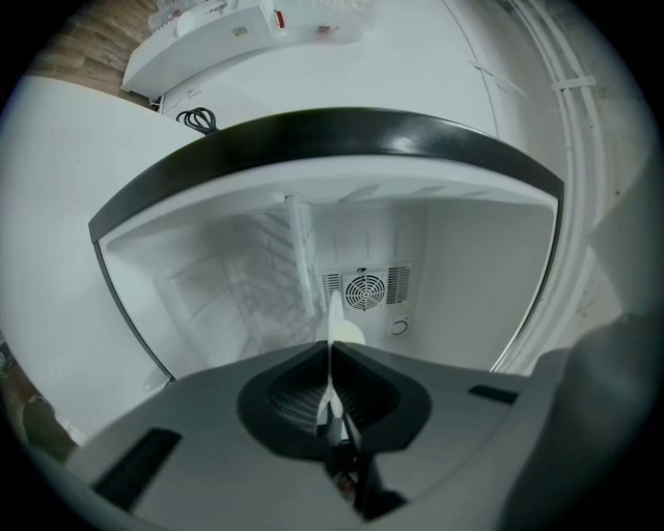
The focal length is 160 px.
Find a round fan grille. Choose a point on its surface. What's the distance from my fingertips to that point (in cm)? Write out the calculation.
Where the fingertips would meet: at (341, 336), depth ≈ 11.0 cm
Round fan grille: at (365, 291), depth ≈ 30.3 cm
Ahead = object depth − fingertip depth = 30.3 − 11.0 = 19.3 cm
Right of the fingertips ≈ 6.1 cm
Down from the fingertips ≈ 0.1 cm
Distance = √(ahead² + right² + down²) = √(19.3² + 6.1² + 0.1²) = 20.2 cm
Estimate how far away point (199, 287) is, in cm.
18.1
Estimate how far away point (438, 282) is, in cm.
25.8
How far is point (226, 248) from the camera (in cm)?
24.8
